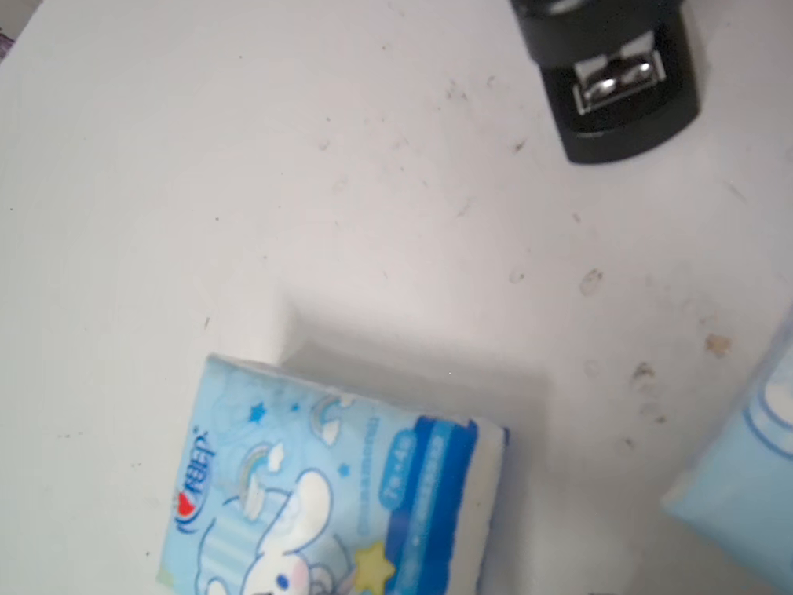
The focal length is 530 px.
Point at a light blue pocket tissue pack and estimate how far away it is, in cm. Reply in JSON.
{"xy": [333, 493], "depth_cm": 10.3}
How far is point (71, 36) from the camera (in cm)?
23.1
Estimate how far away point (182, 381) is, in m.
0.165
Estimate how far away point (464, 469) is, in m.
0.098
